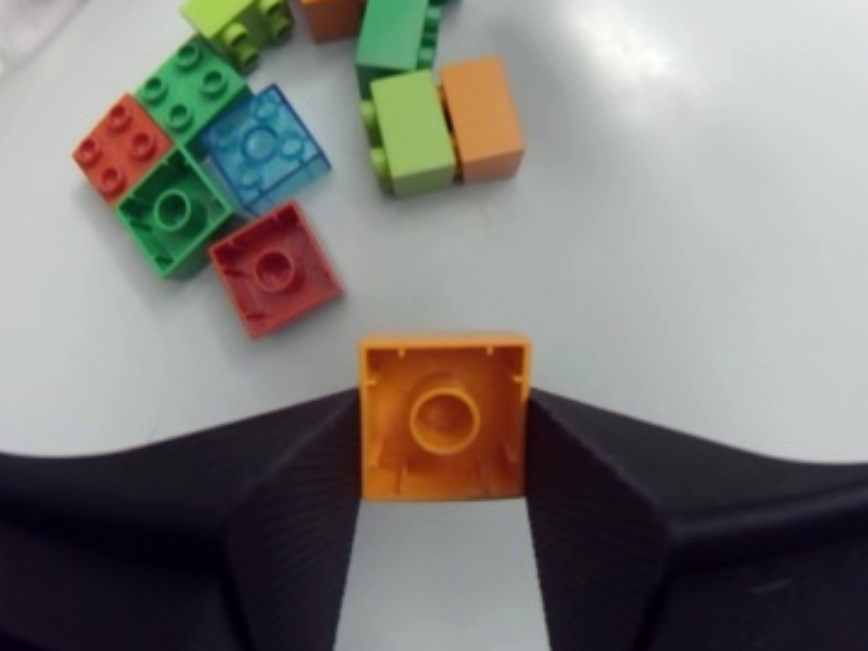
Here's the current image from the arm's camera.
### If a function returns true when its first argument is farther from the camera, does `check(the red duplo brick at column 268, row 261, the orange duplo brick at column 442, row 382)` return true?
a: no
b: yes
b

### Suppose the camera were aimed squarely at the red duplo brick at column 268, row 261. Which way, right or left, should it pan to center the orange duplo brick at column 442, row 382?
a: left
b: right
b

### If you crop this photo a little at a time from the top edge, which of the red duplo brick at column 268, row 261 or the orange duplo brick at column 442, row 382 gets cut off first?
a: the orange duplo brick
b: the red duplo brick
b

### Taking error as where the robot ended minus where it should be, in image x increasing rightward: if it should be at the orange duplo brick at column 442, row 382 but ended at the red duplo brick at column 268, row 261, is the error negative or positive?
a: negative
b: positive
a

